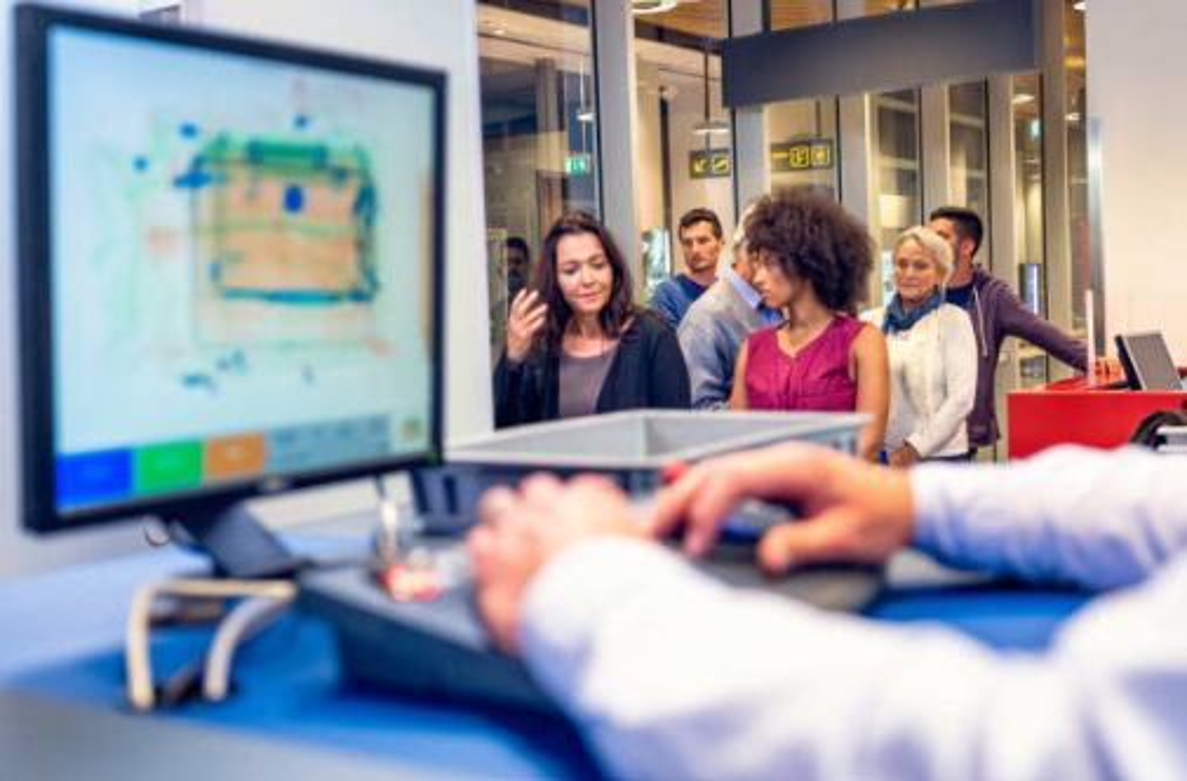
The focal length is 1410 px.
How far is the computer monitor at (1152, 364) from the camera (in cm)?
519.1
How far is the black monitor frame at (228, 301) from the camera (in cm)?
93.4
